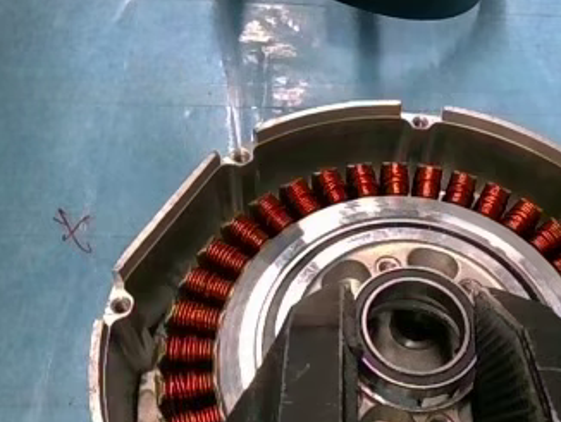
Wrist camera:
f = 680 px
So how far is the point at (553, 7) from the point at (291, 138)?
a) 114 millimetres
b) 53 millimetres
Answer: a
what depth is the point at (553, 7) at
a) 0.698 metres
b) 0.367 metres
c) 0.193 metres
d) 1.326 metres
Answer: c
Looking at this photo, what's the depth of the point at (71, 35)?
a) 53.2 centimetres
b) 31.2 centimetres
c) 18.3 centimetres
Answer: c
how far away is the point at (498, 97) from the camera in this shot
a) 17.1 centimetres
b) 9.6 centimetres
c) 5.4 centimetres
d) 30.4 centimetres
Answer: a
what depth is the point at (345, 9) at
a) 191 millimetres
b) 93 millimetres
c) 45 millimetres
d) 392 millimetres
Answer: a
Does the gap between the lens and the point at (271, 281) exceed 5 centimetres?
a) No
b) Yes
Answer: b
